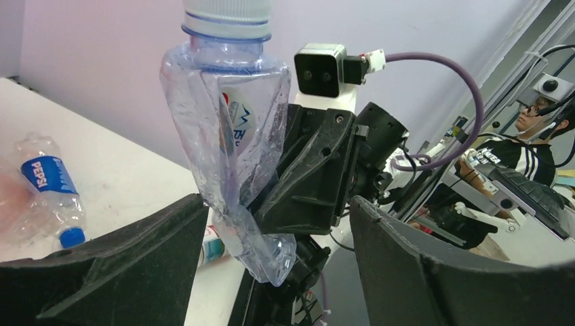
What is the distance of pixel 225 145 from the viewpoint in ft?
0.381

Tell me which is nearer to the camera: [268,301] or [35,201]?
[35,201]

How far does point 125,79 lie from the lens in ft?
2.362

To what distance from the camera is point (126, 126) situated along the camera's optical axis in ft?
2.532

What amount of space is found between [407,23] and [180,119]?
0.641 metres

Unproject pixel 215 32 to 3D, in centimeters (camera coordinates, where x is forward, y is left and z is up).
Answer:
(9.8, 2.4, 4.5)

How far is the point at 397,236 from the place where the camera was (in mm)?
90

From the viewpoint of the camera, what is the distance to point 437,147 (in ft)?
2.325

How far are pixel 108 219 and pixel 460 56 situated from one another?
0.777m

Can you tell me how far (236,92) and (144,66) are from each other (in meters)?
0.711

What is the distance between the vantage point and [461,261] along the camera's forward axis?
6.8 centimetres

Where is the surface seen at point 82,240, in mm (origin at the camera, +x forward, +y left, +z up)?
(446, 313, -113)

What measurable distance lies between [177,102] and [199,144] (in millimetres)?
18

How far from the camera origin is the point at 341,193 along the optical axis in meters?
0.244

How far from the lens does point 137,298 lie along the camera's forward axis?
81 mm

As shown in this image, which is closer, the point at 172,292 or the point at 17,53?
the point at 172,292

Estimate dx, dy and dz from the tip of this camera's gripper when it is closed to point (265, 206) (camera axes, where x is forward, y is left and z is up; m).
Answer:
(0.032, 0.007, -0.008)

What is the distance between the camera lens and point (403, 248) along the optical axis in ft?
0.264

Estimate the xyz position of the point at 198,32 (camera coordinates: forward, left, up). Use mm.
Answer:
(99, 30, 45)

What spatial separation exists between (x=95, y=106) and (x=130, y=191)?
315mm

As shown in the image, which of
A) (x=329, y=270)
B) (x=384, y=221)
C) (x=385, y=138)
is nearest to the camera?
(x=384, y=221)

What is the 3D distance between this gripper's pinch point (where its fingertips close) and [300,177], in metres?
0.055

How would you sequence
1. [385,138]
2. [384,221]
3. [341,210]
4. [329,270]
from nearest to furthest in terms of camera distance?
[384,221] < [341,210] < [385,138] < [329,270]

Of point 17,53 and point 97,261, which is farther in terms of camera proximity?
point 17,53

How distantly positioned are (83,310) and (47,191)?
0.510 metres

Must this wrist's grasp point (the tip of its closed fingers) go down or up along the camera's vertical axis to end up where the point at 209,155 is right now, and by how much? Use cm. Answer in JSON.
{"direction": "up", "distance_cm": 2.1}

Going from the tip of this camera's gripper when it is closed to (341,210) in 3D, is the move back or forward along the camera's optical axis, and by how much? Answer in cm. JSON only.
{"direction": "forward", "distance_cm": 9.5}
